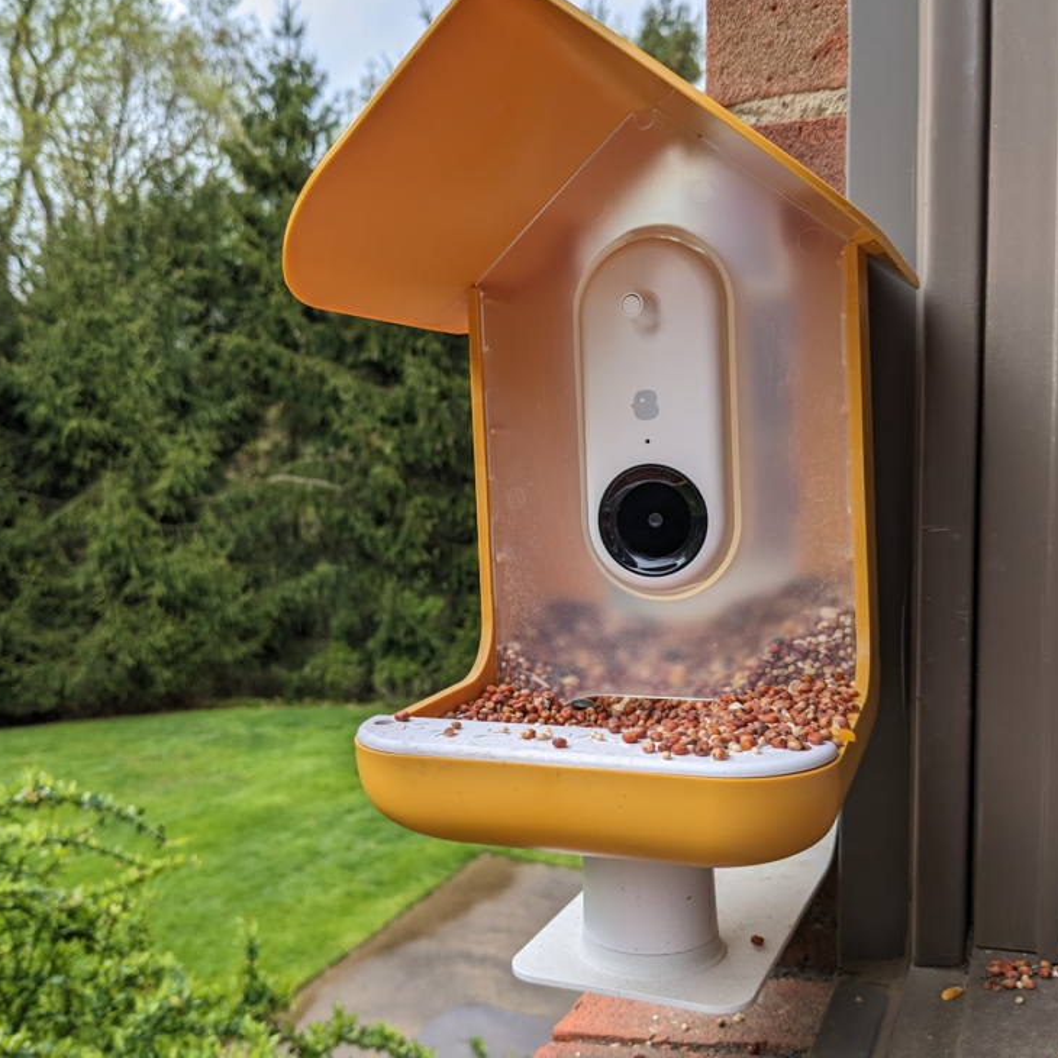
Input: How far does the camera sit from the white plastic base plate? In metres, please. Answer in a sentence.
Output: The white plastic base plate has a depth from the camera of 0.471 m.
Input: What is the distance between the seed tray at 574,751 and the white camera module at 655,412, measured point to point? In metres, please. Answer in a sentence.
Output: distance from the seed tray at 574,751 to the white camera module at 655,412 is roughly 0.116 m
Input: For this photo, is the camera lens or the seed tray at 574,751 closer to the camera? Answer in a sentence.
Output: Between the camera lens and the seed tray at 574,751, the lens is nearest to the seed tray.
Input: How far is the white camera module from me, looking through this camera? In metres, please. Answer in a sentence.
Output: From the viewpoint of this photo, the white camera module is 0.449 m away.
Input: Estimate the distance between the camera and the spot at pixel 1032,25. In metres, please. Answer in a sentence.
Output: In this image, the depth of the spot at pixel 1032,25 is roughly 0.449 m.
Input: Along the viewing direction, how far away is the spot at pixel 848,534? In metres, please. Tell me briefly.
Output: The spot at pixel 848,534 sits 0.429 m from the camera.
